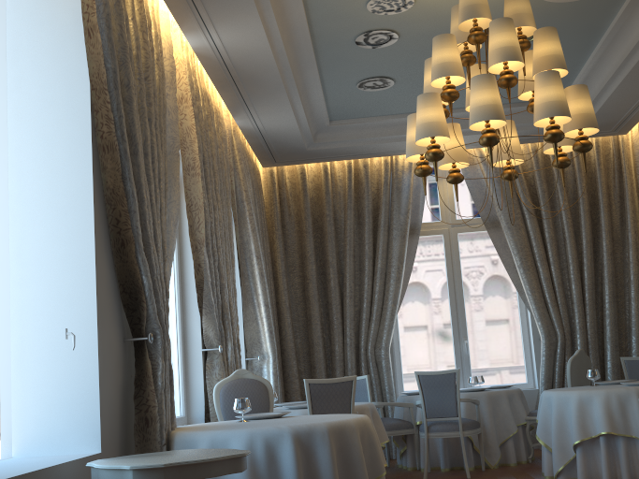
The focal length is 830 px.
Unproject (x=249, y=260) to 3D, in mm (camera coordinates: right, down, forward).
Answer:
(-839, 252, 9899)

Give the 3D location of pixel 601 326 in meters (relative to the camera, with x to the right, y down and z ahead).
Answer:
(3.74, 1.15, 11.06)

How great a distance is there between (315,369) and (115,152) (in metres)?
6.39

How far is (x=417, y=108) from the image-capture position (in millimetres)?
6171

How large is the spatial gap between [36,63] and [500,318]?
1404cm

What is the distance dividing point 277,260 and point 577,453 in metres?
5.03

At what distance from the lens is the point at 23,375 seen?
4.89 metres

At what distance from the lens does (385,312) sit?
11.0 meters

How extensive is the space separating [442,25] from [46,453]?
17.4ft

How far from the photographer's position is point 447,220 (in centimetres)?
1171

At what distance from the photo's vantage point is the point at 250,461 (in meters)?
4.95

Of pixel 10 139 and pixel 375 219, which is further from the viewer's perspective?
pixel 375 219

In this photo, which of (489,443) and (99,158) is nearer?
(99,158)

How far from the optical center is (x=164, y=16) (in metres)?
7.05

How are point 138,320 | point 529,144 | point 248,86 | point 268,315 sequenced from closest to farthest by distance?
point 138,320
point 248,86
point 268,315
point 529,144

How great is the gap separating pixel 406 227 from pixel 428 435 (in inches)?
134

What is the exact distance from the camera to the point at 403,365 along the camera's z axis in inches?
700

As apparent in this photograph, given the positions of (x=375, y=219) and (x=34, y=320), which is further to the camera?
(x=375, y=219)

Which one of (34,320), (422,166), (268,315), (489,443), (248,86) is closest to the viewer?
(34,320)

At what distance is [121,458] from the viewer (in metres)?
4.28

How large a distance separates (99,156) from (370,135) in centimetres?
595

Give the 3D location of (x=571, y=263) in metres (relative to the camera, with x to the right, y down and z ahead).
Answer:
(3.31, 0.32, 10.98)

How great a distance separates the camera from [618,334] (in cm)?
1079
